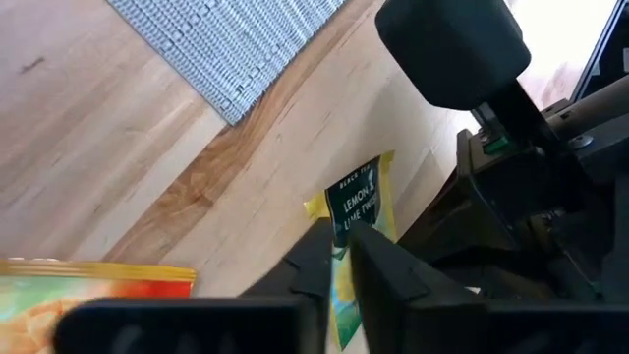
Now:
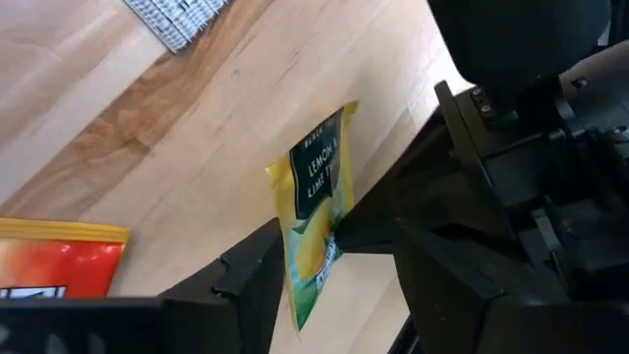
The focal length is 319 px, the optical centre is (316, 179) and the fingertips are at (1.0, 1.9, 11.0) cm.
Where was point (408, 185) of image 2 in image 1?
[438, 218]
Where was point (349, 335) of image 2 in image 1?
out of view
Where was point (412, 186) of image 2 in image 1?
[441, 218]
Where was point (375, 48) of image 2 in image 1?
[398, 104]
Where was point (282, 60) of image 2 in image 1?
[317, 121]
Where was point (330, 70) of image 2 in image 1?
[358, 125]
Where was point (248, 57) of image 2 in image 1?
[289, 122]
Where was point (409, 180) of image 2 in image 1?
[439, 214]
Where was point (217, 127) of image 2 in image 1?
[266, 180]
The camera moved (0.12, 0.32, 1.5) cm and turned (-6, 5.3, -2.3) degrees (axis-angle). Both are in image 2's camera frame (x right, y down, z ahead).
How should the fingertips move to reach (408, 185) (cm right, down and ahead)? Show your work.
Match in image 1: (438, 218)
Lens distortion: small
Corrected for the turn = (438, 218) rotated by (6, -5.3, 2.3) degrees = (403, 188)
Parallax in x = 403 − 408 = -5 px, too small to triangulate
Depth ≈ 10.7 cm
Right of the camera = (x − centre x) × depth / focal length = (408 − 316) × 10.7 / 319 = 3.1 cm
Down from the camera = (y − centre y) × depth / focal length = (185 − 179) × 10.7 / 319 = 0.2 cm
From the fingertips = (right, down, depth) − fingertips = (3.1, 0.2, 10.7) − (1.0, 1.9, 11.0) = (2.1, -1.7, -0.3) cm
Between the fingers? maybe
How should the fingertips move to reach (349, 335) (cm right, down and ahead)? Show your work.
Match in image 1: out of view, so can't triangulate
Depth ≈ 16.4 cm
Right of the camera = (x − centre x) × depth / focal length = (349 − 316) × 16.4 / 319 = 1.7 cm
Down from the camera = (y − centre y) × depth / focal length = (335 − 179) × 16.4 / 319 = 8.0 cm
From the fingertips = (right, down, depth) − fingertips = (1.7, 8.0, 16.4) − (1.0, 1.9, 11.0) = (0.7, 6.1, 5.4) cm
Between the fingers? no
